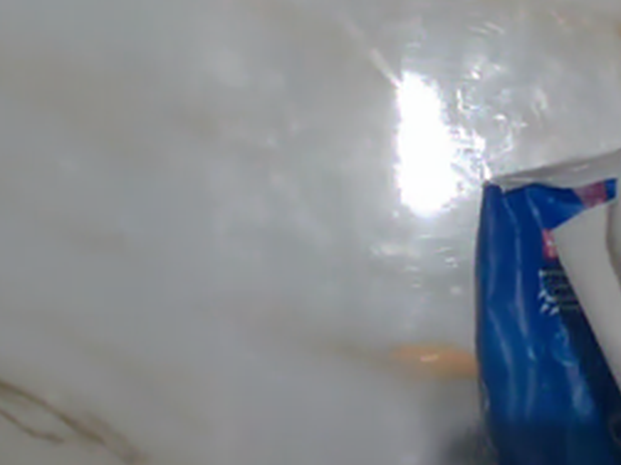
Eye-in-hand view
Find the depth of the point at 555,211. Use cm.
The camera is 29.4cm from the point at 555,211.
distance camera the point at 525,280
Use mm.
296mm, roughly.
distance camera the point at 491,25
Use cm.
It's 33.4cm away.
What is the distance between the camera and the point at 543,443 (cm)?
Roughly 29.0cm.
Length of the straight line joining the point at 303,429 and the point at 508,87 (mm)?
About 119mm apart.
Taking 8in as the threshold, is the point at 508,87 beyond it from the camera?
Yes.
